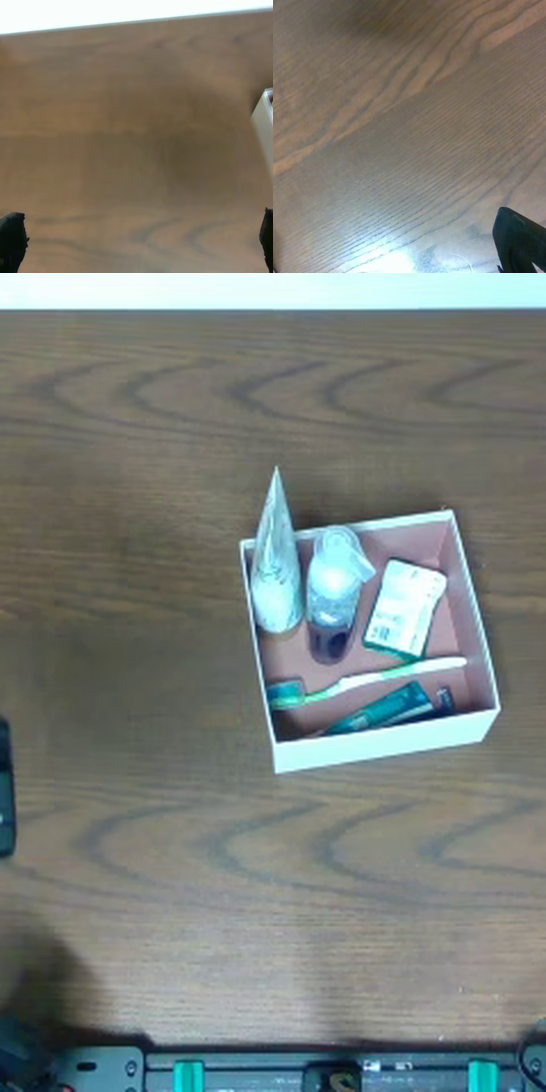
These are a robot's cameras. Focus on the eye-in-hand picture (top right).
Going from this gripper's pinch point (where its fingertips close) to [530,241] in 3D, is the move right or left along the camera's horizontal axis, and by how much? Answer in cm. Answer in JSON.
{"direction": "right", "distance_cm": 5.0}

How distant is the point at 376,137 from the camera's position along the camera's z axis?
0.32m

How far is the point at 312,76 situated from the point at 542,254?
32.0 centimetres

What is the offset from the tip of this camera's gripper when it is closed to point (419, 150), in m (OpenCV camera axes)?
(0.026, -0.016, 0.233)

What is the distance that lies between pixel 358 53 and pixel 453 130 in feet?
0.53

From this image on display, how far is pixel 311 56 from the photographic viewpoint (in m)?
0.32

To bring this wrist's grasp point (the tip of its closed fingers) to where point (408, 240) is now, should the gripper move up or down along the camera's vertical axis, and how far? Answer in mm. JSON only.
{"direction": "down", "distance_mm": 101}

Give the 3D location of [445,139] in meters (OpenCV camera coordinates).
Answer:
(0.045, 0.004, 0.328)

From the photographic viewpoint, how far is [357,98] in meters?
0.32

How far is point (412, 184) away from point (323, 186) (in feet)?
0.39

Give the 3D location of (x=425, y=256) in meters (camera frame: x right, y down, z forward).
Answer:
(0.019, 0.157, 0.326)

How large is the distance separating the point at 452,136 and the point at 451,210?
95 mm

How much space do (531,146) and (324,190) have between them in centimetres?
27.2

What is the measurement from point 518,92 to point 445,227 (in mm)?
195

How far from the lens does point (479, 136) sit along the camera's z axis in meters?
0.33

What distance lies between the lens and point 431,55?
328mm

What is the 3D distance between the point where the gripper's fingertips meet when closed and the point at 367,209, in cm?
24.1

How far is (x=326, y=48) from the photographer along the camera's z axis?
32.1cm

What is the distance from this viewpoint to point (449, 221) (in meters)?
0.33

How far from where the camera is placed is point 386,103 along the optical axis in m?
0.33

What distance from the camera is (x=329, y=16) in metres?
0.32

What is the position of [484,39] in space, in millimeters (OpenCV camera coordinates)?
(95, -125, 331)
